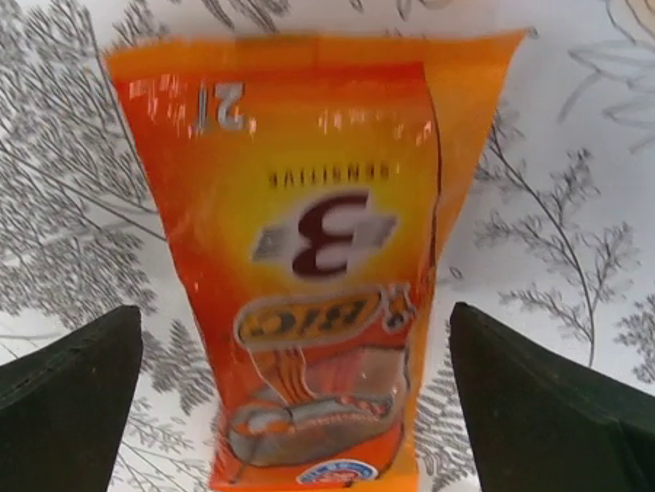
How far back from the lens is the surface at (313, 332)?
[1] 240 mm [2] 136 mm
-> 2
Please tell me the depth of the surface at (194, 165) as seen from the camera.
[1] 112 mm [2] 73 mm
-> 1
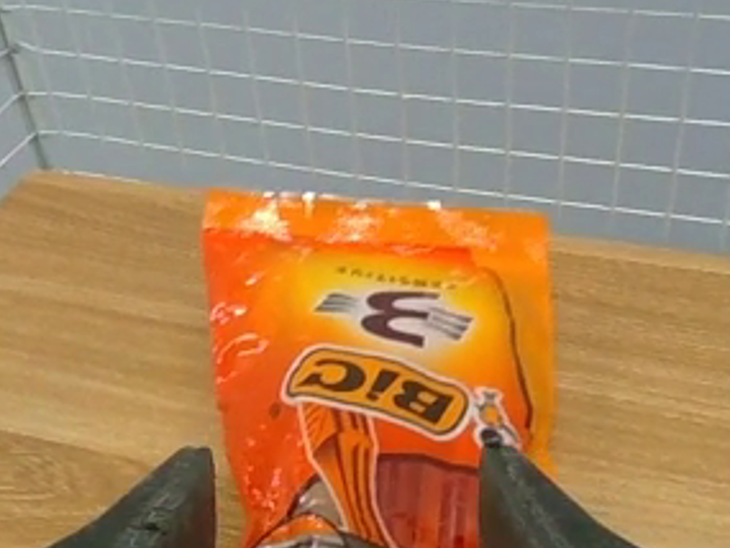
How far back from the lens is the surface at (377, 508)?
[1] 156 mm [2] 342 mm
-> 1
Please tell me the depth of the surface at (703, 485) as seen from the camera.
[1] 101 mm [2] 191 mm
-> 2
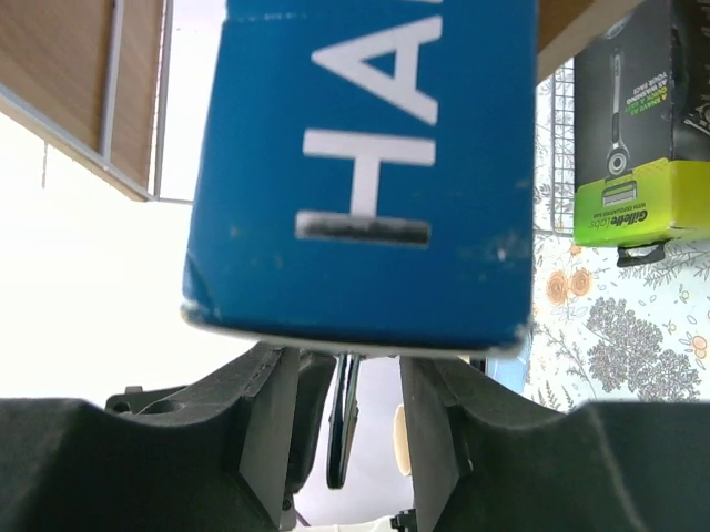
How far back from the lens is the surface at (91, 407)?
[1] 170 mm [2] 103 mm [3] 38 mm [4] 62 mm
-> 3
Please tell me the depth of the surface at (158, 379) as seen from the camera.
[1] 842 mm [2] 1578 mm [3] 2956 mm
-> 1
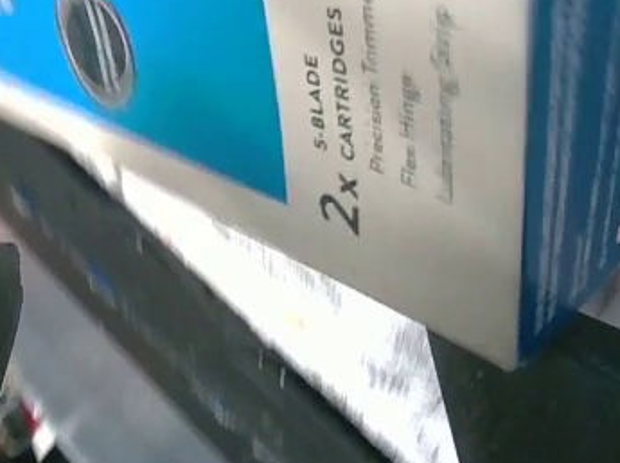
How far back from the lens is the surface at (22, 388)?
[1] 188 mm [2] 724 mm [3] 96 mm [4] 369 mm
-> 2
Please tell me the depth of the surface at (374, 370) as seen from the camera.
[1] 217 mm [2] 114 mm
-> 1
